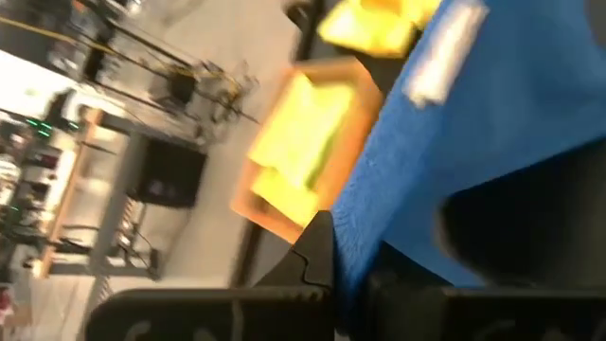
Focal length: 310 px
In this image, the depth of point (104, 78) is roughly 2.67 meters.
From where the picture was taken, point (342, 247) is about 0.08 meters away.
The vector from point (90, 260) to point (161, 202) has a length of 0.70 meters.
